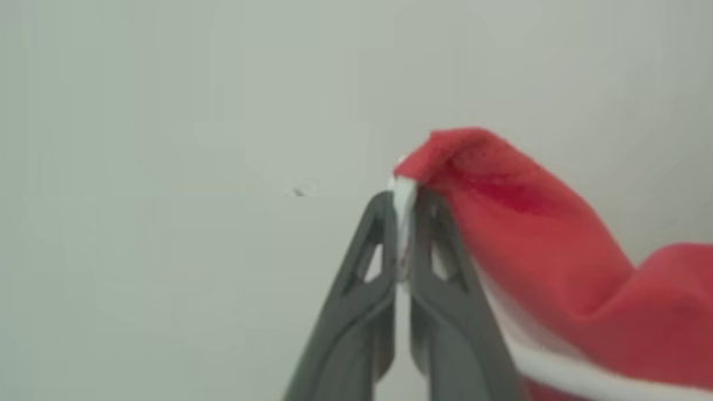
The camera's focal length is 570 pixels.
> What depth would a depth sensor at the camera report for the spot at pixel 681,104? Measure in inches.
19.2
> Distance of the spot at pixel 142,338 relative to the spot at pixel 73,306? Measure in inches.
1.9
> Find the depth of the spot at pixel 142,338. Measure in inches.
15.3
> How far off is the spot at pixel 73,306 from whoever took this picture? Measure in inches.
14.6
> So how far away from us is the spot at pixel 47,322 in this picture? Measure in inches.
14.5
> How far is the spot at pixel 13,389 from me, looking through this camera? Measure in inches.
14.6
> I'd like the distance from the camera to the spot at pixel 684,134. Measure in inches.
19.5
